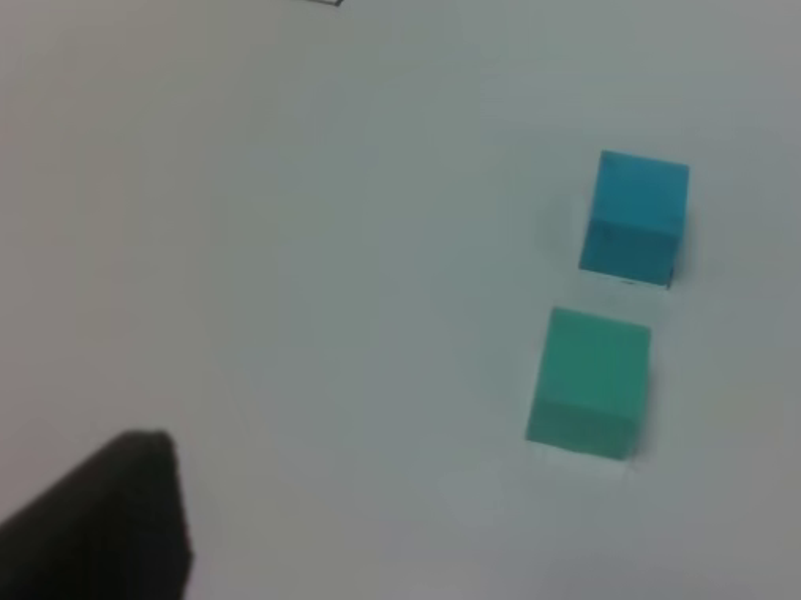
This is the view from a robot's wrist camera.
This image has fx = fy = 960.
**Sweeping your gaze down the frame from its upper edge, which would you notice first, the teal-green cube near (591,395) or the blue block near (640,204)?**
the blue block

**In pixel coordinates with the origin at the top-left and y increasing downward, which has the smaller y value: the teal-green cube near (591,395) or the blue block near (640,204)?**
the blue block

**Which way should the camera pan to push the teal-green cube near (591,395) out of the frame as quickly as possible: left or right?**
left

**Within the frame, could more equal-width items be lined up side by side to the left of the blue block near (640,204) than to its right?**
yes

**The teal-green cube near (591,395) would vanish from the frame earliest under a pan in which direction, left or right?**
left

